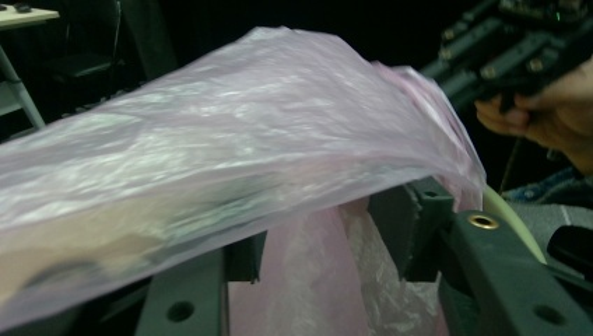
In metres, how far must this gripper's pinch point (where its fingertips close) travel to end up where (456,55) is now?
0.162

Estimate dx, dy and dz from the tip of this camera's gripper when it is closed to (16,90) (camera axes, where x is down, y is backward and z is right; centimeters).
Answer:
(-41.7, -148.6, -149.5)

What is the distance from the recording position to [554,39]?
0.625 ft

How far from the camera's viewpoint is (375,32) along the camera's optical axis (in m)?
0.985

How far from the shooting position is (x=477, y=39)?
0.674 feet

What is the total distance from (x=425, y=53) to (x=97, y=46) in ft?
6.980

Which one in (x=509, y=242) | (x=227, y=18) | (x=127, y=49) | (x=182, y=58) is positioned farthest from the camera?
(x=127, y=49)

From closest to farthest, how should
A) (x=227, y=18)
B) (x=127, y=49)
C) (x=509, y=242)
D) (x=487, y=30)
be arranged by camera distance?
(x=509, y=242)
(x=487, y=30)
(x=227, y=18)
(x=127, y=49)

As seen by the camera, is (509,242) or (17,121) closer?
(509,242)

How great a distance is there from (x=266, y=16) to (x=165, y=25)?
1.727 ft

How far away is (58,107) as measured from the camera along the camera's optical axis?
6.434 ft

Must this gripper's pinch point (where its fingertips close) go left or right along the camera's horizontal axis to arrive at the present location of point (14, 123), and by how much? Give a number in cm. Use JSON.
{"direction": "left", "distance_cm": 169.9}

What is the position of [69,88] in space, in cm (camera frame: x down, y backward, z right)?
(-52.0, -198.6, -149.5)

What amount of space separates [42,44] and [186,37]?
1162mm

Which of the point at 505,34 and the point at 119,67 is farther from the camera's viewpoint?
the point at 119,67

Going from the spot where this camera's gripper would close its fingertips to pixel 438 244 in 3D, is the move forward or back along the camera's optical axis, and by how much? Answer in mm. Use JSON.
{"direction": "back", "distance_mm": 37}

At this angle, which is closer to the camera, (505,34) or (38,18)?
(505,34)

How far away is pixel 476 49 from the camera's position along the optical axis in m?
0.209

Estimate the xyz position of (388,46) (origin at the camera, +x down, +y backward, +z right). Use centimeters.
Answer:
(-39.7, -99.3, 30.6)

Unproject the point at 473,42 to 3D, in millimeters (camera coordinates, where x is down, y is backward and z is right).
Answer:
(-86, -206, 122)

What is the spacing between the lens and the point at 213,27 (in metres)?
1.241

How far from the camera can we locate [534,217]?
134.0 centimetres

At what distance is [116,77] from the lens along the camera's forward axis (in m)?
1.817

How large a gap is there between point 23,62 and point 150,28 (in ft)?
3.467

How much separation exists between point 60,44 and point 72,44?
0.194ft

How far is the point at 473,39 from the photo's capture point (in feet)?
0.677

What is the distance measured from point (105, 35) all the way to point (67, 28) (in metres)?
0.214
